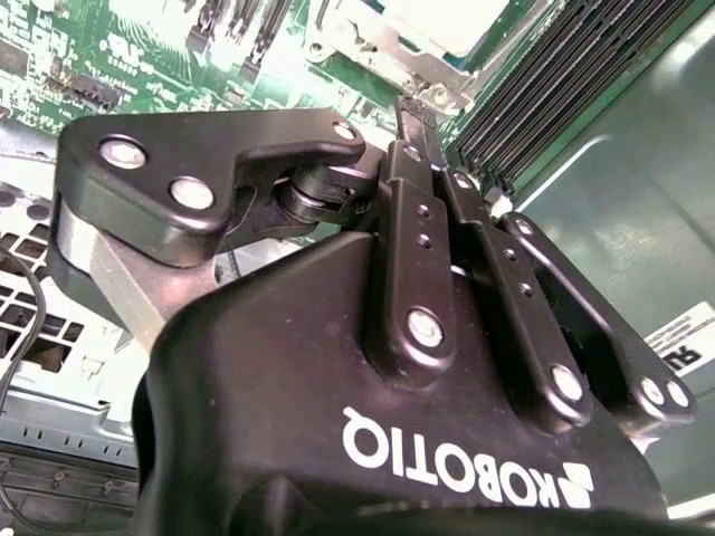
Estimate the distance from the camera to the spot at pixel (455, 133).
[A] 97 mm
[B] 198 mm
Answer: B
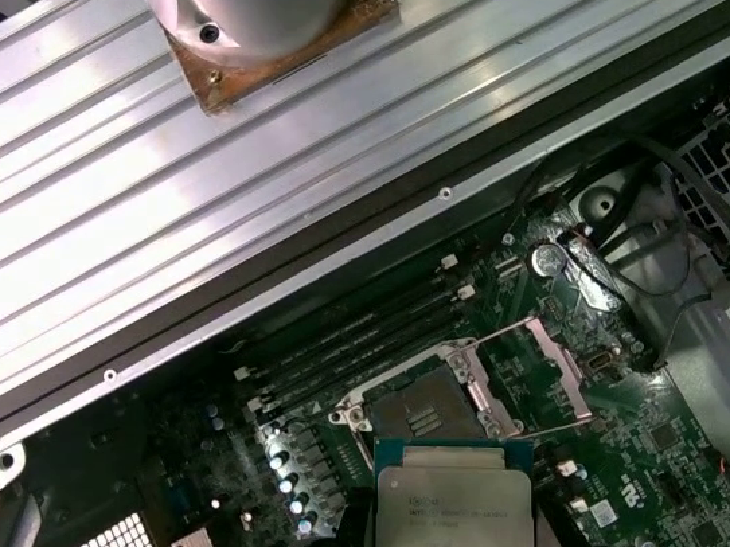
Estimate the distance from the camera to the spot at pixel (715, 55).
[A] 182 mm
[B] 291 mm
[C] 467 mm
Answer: A
